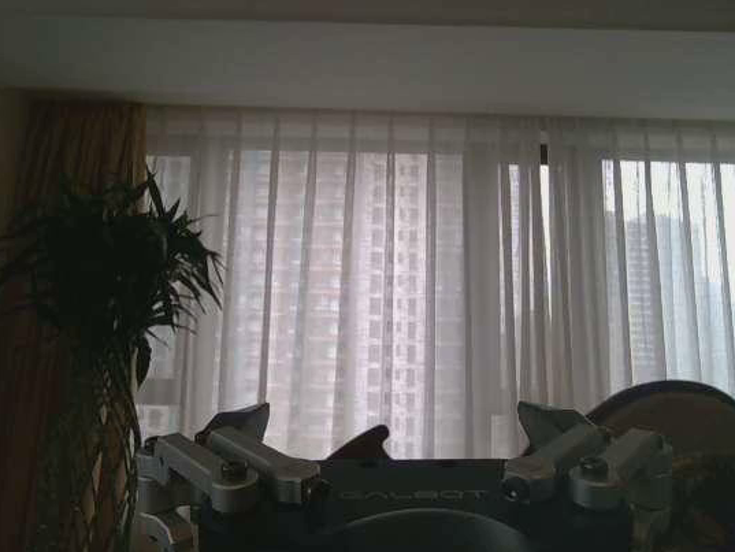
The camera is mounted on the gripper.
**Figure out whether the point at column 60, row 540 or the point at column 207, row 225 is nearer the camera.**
Depth-wise, of the point at column 207, row 225 and the point at column 60, row 540, the nearer is the point at column 60, row 540.

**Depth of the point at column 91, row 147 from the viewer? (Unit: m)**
In this image, the depth of the point at column 91, row 147 is roughly 2.5 metres.

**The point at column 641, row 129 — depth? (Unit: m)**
The point at column 641, row 129 sits 2.7 metres from the camera.

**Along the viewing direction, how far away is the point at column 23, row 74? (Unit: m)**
Looking through the camera, the point at column 23, row 74 is about 2.3 metres away.

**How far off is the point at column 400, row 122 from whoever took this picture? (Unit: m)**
In this image, the depth of the point at column 400, row 122 is roughly 2.7 metres.

